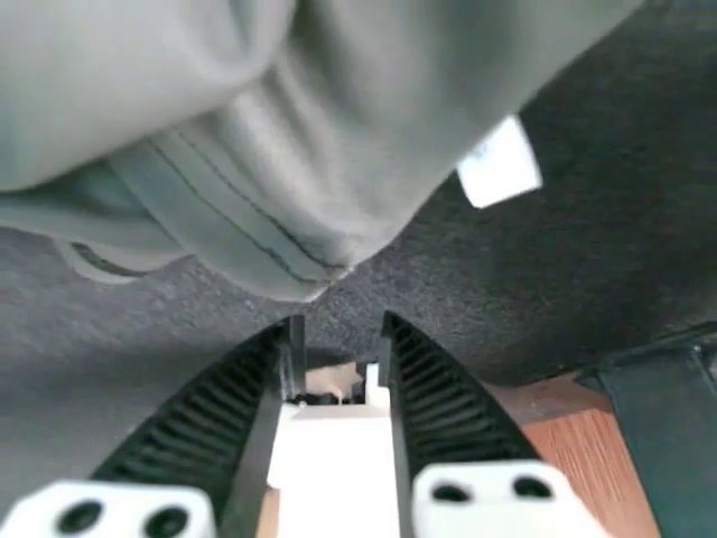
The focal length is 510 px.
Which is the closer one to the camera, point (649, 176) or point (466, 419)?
point (466, 419)

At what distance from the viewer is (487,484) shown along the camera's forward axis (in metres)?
0.077

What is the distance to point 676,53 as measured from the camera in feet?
0.400

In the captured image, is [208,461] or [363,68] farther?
[363,68]

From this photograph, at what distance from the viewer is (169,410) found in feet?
0.305

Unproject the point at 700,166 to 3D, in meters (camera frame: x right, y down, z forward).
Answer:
(0.098, -0.026, 0.141)

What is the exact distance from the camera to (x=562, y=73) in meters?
0.124

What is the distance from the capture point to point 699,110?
5.15 inches

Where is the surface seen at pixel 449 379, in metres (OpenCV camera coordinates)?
(0.021, 0.024, 0.103)

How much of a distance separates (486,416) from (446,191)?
68 millimetres

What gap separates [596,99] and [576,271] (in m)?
0.056

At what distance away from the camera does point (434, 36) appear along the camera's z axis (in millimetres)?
117

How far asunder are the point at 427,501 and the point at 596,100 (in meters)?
0.106

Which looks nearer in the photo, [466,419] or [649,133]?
[466,419]

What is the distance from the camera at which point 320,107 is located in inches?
4.90

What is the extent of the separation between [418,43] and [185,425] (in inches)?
3.72

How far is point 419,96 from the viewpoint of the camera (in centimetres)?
12.4
